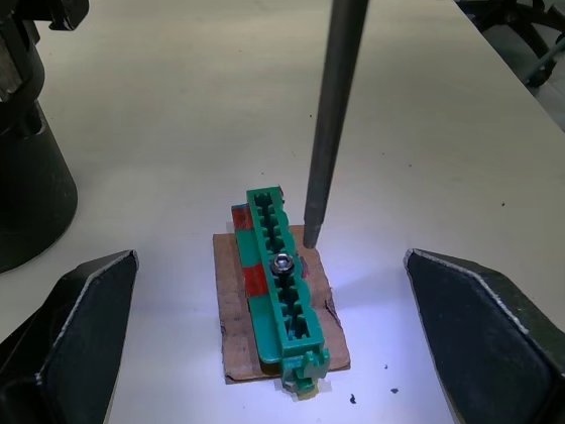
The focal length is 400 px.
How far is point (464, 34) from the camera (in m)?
0.178
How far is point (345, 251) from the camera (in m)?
0.105
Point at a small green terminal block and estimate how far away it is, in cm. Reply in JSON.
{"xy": [290, 340], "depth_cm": 8.0}
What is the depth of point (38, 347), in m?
0.062
